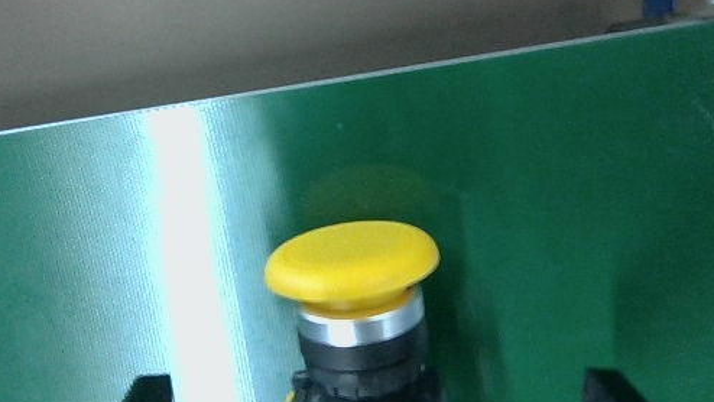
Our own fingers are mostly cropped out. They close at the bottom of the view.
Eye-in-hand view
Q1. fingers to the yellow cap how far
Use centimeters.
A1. Distance from the claw tips to the yellow cap is estimated at 3.4 centimetres.

